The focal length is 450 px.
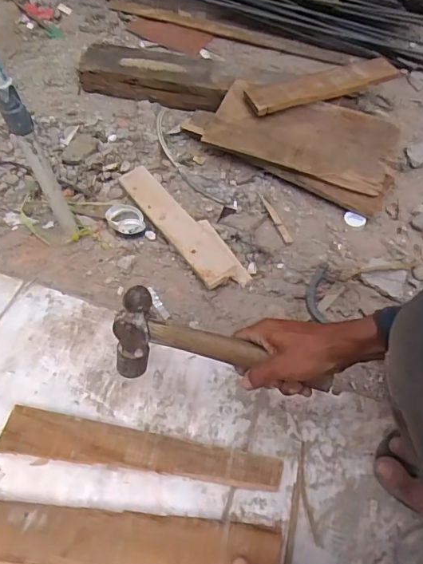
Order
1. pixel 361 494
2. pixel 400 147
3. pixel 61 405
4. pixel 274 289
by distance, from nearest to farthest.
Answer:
pixel 361 494 → pixel 61 405 → pixel 274 289 → pixel 400 147

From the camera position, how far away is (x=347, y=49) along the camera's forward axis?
3.579ft

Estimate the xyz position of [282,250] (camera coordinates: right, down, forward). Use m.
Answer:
(0.126, -0.057, 0.804)

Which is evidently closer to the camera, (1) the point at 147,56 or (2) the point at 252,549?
(2) the point at 252,549

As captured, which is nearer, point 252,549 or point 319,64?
point 252,549

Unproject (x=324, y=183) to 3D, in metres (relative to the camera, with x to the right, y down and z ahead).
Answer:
(0.212, -0.185, 0.830)

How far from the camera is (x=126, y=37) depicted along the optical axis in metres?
1.22

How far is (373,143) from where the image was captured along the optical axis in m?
0.83

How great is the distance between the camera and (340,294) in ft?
2.39

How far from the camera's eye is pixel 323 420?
23.33 inches

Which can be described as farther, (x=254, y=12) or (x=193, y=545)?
(x=254, y=12)

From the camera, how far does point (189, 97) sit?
100.5 cm

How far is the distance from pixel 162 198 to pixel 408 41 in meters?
0.75

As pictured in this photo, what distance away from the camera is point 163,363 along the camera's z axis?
641 millimetres

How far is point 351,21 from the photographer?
3.526 feet

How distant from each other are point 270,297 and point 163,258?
201 mm

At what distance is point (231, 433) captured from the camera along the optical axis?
0.59m

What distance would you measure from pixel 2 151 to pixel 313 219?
27.59 inches

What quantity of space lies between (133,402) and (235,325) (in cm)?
18.3

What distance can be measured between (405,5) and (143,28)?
0.71 m

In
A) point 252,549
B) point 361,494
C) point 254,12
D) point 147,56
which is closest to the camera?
point 252,549

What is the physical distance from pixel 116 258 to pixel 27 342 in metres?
0.20

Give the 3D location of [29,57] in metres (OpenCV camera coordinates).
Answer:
(-0.515, -0.638, 1.226)
